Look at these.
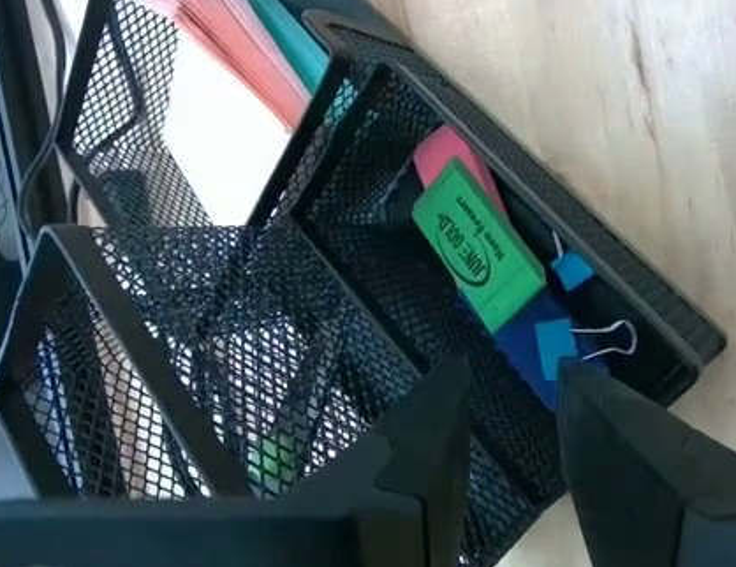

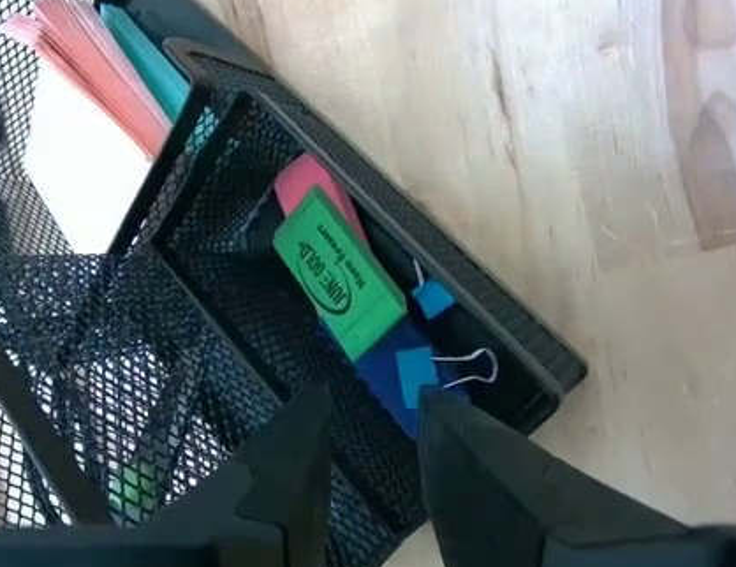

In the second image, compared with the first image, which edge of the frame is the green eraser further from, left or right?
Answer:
right
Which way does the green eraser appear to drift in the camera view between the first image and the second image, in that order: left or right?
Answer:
left
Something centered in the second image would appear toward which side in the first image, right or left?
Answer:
right
